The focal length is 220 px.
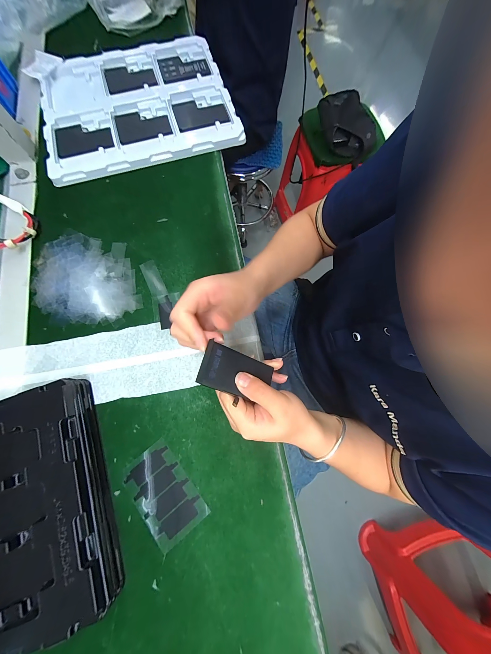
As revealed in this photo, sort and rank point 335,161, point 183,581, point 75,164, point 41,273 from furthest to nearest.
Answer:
point 335,161
point 75,164
point 41,273
point 183,581

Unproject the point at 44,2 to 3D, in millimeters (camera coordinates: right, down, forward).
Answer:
(-372, -602, 402)

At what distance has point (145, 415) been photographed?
263 millimetres

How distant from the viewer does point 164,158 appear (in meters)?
0.35

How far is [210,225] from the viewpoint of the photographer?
33.2 cm

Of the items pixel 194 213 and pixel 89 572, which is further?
pixel 194 213

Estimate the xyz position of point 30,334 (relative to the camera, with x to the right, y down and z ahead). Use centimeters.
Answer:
(-28.3, 1.0, 28.5)

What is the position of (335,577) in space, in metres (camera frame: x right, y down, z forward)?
(0.386, 1.075, 0.929)

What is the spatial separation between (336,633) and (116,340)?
1.34m

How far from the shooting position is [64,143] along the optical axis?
1.181 feet

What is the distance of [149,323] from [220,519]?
9.57 inches

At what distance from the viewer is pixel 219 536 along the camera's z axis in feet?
0.76

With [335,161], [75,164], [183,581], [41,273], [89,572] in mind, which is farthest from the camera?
[335,161]

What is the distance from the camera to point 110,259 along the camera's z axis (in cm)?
31.4

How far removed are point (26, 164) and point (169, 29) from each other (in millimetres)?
414

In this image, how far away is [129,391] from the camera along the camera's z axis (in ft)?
0.89

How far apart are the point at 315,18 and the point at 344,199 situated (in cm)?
234.3

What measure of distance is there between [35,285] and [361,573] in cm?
152.0

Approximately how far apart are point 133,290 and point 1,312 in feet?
0.56

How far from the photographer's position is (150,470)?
24.9 cm

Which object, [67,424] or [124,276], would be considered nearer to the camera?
[67,424]

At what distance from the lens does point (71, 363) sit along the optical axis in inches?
10.93

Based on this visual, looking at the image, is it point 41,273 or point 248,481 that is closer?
point 248,481
